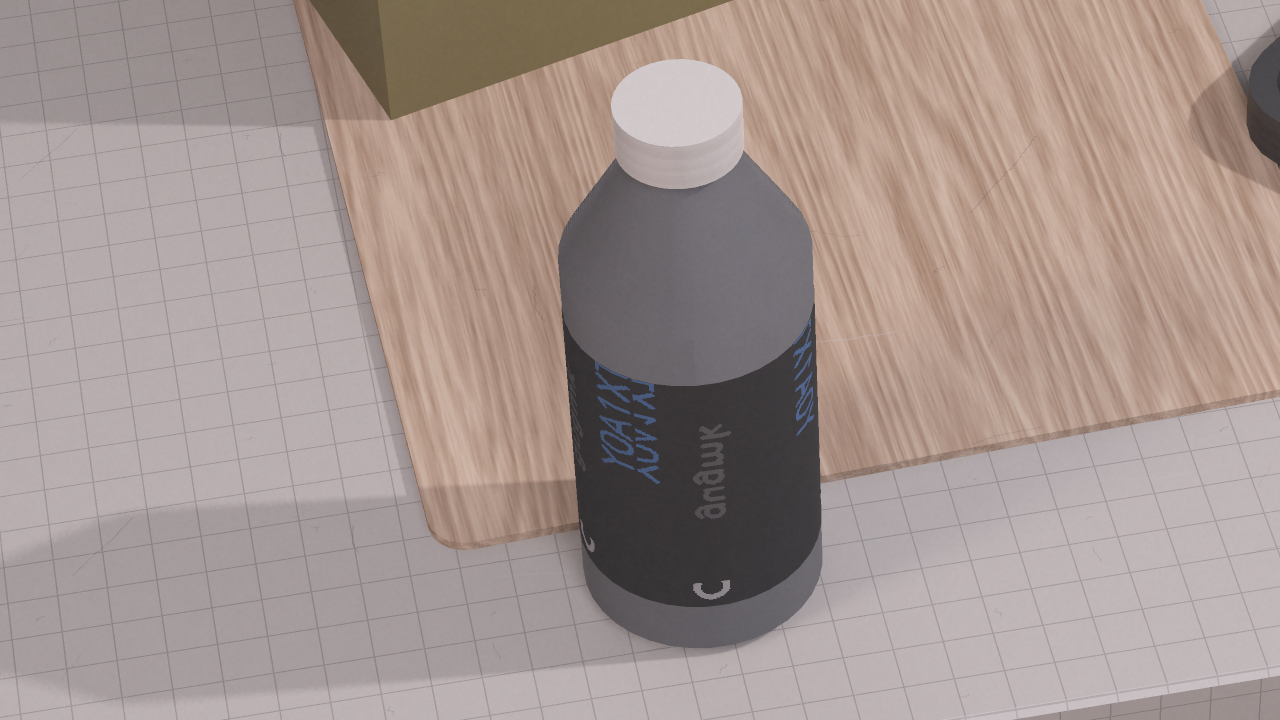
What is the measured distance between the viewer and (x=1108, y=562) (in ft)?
4.06

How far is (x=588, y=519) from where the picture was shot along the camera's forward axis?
47.66 inches

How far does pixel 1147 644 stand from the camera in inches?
47.89

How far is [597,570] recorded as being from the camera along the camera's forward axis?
1.22m

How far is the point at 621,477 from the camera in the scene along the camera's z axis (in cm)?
118.4

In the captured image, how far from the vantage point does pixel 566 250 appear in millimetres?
1162

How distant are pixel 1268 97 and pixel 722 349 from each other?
0.24 metres

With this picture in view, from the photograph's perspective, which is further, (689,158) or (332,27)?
(332,27)

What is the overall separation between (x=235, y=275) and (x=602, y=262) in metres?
0.20

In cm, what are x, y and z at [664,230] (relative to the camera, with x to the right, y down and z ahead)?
(0.6, -3.0, 113.8)

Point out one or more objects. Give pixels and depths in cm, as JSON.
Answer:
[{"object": "bottle", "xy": [692, 371], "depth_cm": 115.2}]

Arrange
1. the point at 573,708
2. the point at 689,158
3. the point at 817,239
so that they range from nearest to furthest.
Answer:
the point at 689,158 → the point at 573,708 → the point at 817,239

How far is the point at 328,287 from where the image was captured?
4.332 ft

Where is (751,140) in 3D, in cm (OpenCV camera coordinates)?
(3.0, -6.0, 135.0)

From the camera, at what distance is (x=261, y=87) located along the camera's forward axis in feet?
4.52

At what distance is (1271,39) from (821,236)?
0.483 feet
